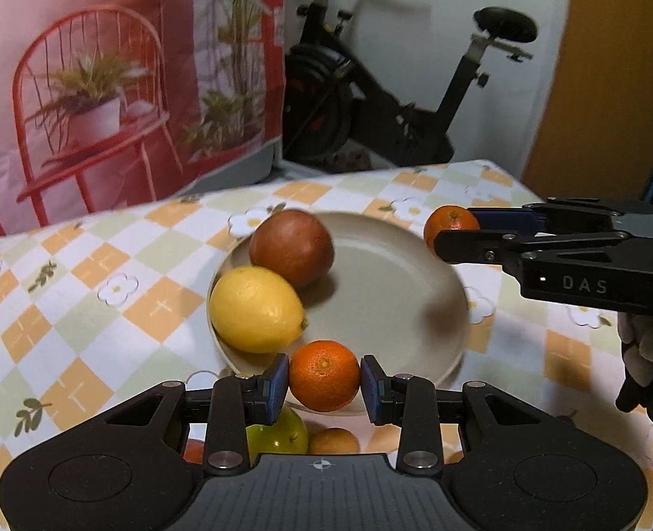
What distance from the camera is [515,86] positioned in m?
0.99

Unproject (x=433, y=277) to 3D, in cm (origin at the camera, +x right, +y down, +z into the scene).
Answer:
(9.2, 1.0, 27.4)

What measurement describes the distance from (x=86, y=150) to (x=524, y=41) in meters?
1.22

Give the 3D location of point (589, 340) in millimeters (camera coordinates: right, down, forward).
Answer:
(254, 67, 238)

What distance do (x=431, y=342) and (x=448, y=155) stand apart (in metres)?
1.06

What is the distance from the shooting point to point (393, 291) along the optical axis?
272 mm

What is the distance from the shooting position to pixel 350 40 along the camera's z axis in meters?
1.22

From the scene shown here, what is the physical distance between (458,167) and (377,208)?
0.706 ft

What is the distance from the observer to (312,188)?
1.327ft

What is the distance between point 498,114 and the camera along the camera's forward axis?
1.10 meters

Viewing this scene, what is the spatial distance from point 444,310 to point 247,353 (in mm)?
152

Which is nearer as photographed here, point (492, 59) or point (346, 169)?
point (492, 59)

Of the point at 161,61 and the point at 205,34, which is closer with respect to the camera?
the point at 161,61

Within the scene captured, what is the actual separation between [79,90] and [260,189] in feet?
1.83

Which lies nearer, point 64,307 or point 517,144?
point 64,307

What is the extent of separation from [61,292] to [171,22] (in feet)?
2.49

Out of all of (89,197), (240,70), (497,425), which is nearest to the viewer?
(497,425)

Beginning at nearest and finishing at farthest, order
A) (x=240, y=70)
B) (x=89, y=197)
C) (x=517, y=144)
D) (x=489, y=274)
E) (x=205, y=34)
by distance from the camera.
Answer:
(x=489, y=274)
(x=89, y=197)
(x=205, y=34)
(x=240, y=70)
(x=517, y=144)

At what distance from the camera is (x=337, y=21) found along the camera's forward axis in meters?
0.97

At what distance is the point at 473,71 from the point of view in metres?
0.84

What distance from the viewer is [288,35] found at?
1.06 metres

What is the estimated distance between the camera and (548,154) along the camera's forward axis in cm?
62.0

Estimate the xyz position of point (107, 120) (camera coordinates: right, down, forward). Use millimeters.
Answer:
(-516, -353, 606)
